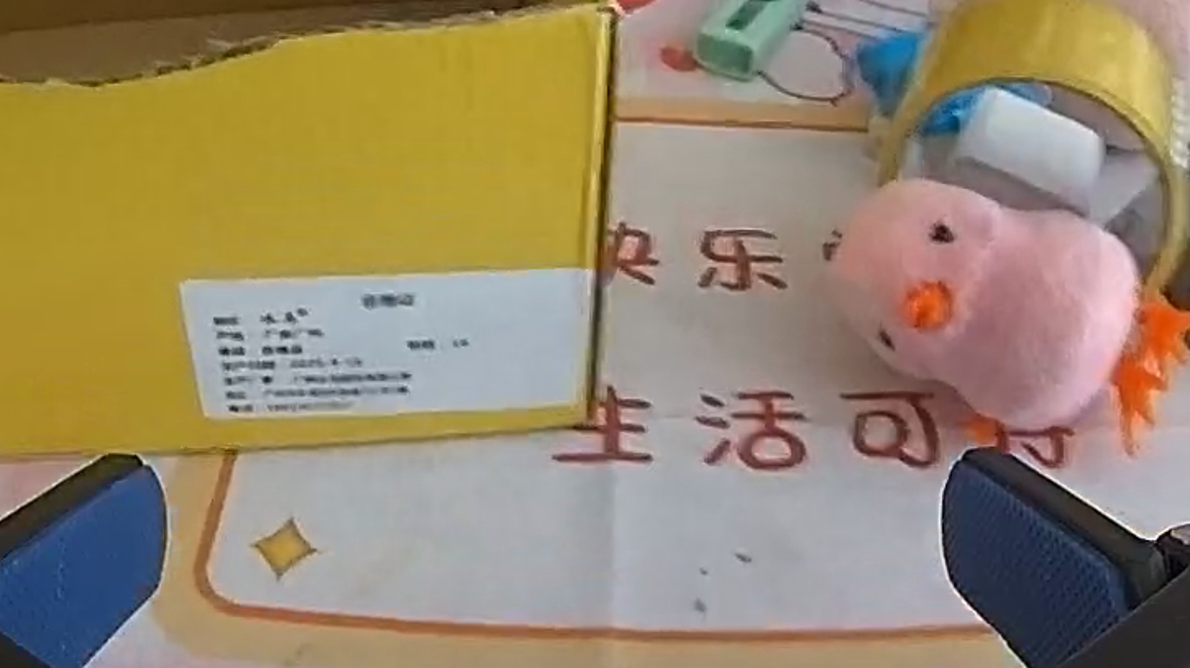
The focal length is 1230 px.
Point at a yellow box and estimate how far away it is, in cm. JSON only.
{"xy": [130, 82], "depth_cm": 21.9}
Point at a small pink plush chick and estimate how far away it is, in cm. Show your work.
Pixel: (979, 297)
Edges: (942, 383), (1020, 213)
Size in the image = sqrt((1020 - 942)^2 + (383 - 213)^2) = 187 px
Actual size ≈ 4.4 cm
Depth = focal length * actual size / size in the image = 1230 * 4.4 / 187 = 28.9 cm
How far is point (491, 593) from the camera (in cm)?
26.1
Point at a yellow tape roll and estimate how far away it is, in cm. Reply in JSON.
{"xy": [1061, 38], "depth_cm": 28.5}
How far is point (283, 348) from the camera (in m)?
0.27
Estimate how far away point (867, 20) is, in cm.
46.3
